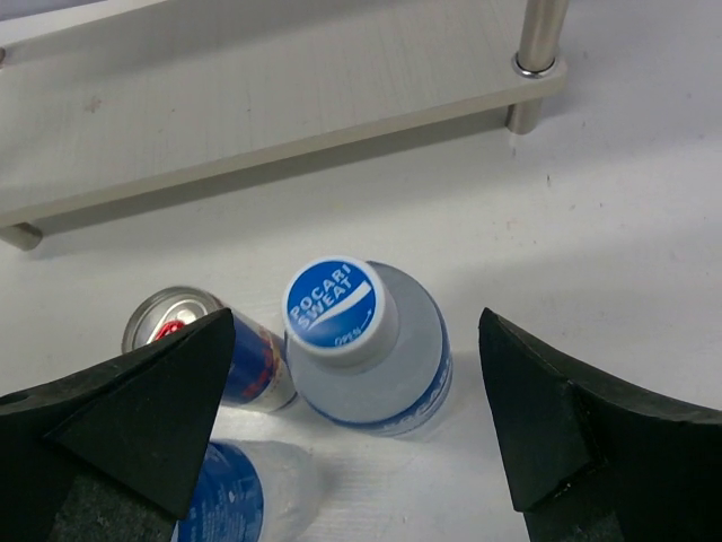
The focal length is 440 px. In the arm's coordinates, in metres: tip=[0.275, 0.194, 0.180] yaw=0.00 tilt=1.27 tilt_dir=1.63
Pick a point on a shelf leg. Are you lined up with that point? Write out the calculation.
Shelf leg: pixel (537, 50)
Where the gripper would land, going straight down: (354, 323)
Error right in the image ≈ 0.100 m
Error up in the image ≈ 0.205 m
Image right, in the arm's axes = (cos(yaw), sin(yaw)) = (cos(0.00), sin(0.00)) = (1.000, 0.000)
Image up, in the arm's axes = (-sin(yaw), cos(yaw)) = (0.000, 1.000)
Move = error right * image right + error up * image up = 0.100 * (1.000, 0.000) + 0.205 * (0.000, 1.000) = (0.100, 0.205) m
New position = tip + move = (0.275, 0.194) + (0.100, 0.205) = (0.375, 0.399) m
Distance to move = sqrt(0.100^2 + 0.205^2) = 0.228 m
Lined up (within 0.02 m)? 0.228 >= 0.02, so no
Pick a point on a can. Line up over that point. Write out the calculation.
Can: pixel (260, 384)
Where the gripper would land, going straight down: (354, 323)
Error right in the image ≈ -0.077 m
Error up in the image ≈ -0.006 m
Image right, in the arm's axes = (cos(yaw), sin(yaw)) = (cos(0.00), sin(0.00)) = (1.000, 0.000)
Image up, in the arm's axes = (-sin(yaw), cos(yaw)) = (0.000, 1.000)
Move = error right * image right + error up * image up = -0.077 * (1.000, 0.000) + (-0.006) * (0.000, 1.000) = (-0.077, -0.006) m
New position = tip + move = (0.275, 0.194) + (-0.077, -0.006) = (0.198, 0.188) m
Distance to move = sqrt((-0.077)^2 + (-0.006)^2) = 0.077 m
Already lined up (within 0.02 m)? 0.077 >= 0.02, so no
